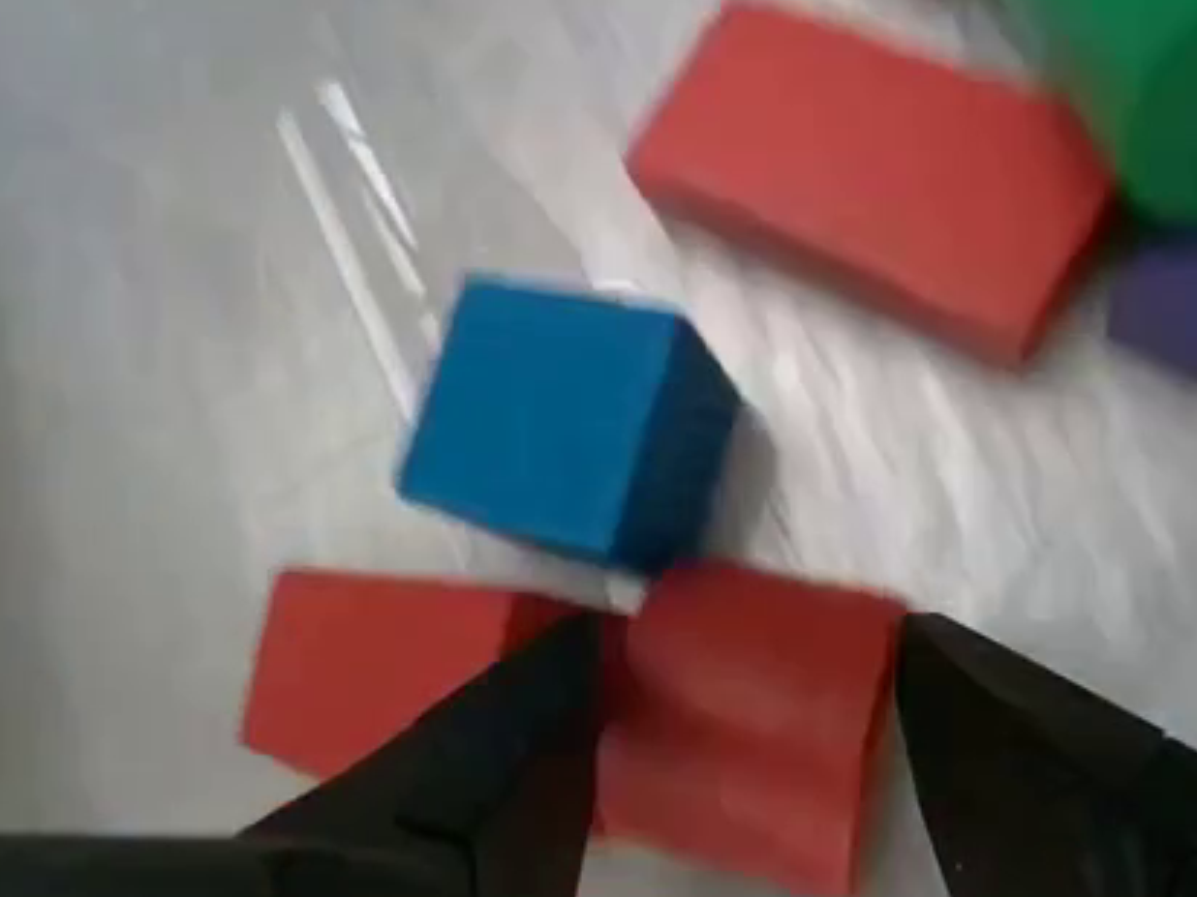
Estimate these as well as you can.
<question>Can I get the width of the red block at <881, 166>?
(1) 0.5 inches (2) 0.7 inches (3) 1.2 inches (4) 1.9 inches</question>
<answer>3</answer>
<question>Can I get the width of the blue cube at <579, 413>?
(1) 1.0 inches (2) 1.6 inches (3) 2.5 inches (4) 4.0 inches</question>
<answer>2</answer>
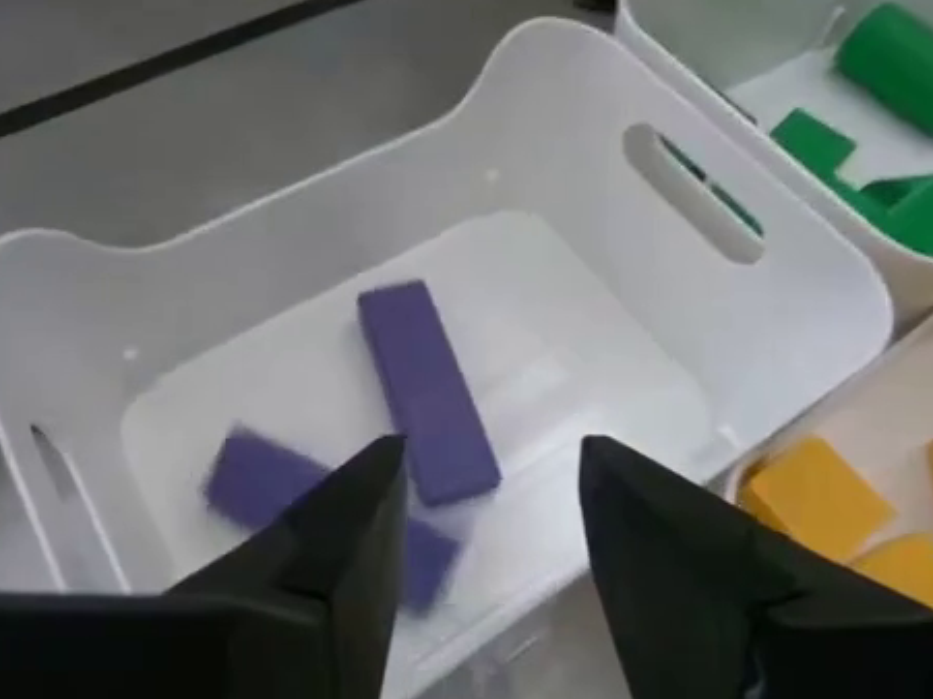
<question>Can I get the width of the long purple block at <452, 458>?
(1) 1.0 inches (2) 0.6 inches</question>
<answer>1</answer>
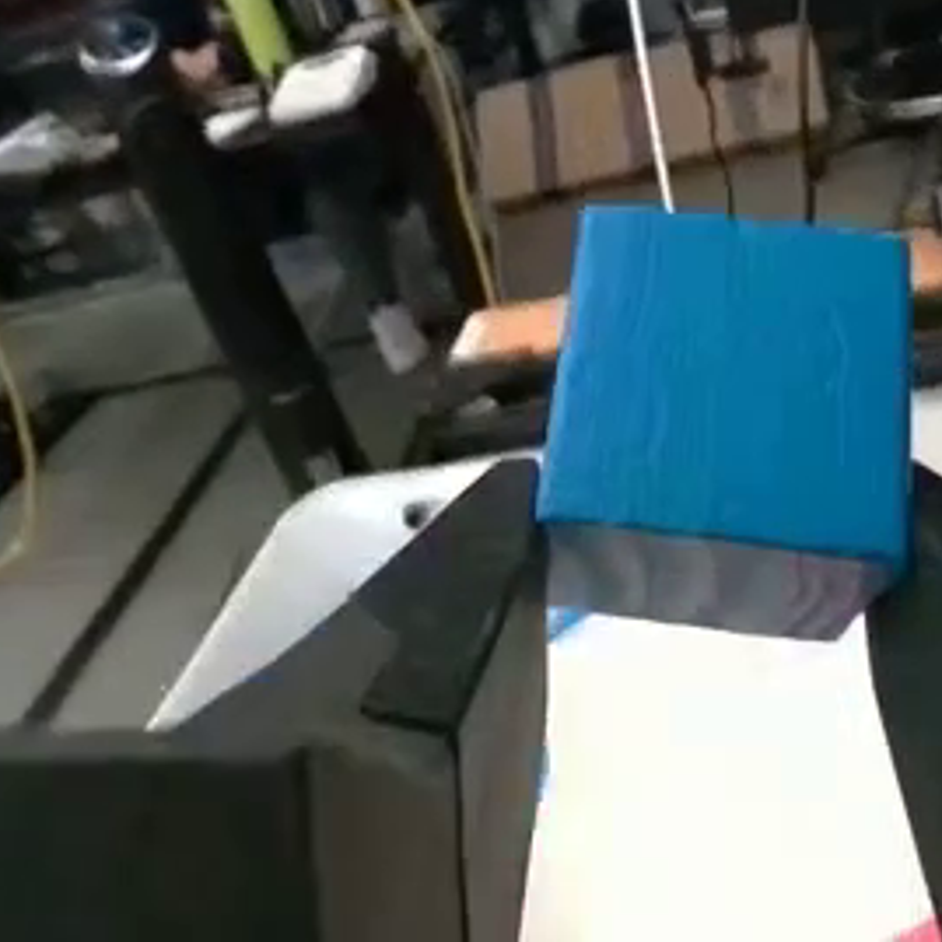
<question>Can I get the width of the blue block?
(1) 2.4 inches (2) 10.2 inches (3) 5.0 inches (4) 1.2 inches</question>
<answer>4</answer>
